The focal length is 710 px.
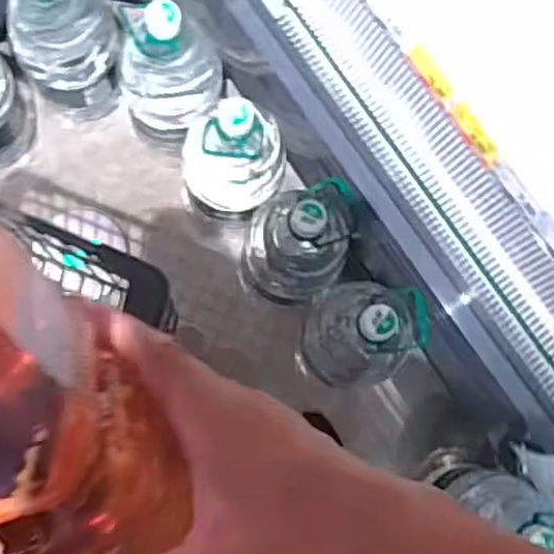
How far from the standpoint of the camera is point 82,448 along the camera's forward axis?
23.7 cm

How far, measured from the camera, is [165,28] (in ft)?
3.360

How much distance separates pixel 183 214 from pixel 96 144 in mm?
209

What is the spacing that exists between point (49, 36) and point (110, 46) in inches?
3.92

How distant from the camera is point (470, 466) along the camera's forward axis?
1.258m

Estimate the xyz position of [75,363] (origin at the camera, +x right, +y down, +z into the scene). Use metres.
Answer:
(-0.071, 0.031, 0.248)

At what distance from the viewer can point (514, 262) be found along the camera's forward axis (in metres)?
1.048

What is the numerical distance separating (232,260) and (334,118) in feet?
1.177

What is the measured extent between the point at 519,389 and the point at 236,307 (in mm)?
519

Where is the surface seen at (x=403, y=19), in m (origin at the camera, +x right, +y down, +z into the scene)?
(0.178, -0.362, 1.044)

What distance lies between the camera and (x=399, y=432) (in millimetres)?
1275

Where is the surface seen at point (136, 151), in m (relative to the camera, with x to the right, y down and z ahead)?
(-0.260, -0.226, 1.321)

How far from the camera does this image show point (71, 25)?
3.657 feet

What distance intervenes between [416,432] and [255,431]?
1071 millimetres

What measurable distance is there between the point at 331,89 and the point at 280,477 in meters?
0.830

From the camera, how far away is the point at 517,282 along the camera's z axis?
105.1cm

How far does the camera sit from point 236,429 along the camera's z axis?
284mm

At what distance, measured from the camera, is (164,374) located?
285mm
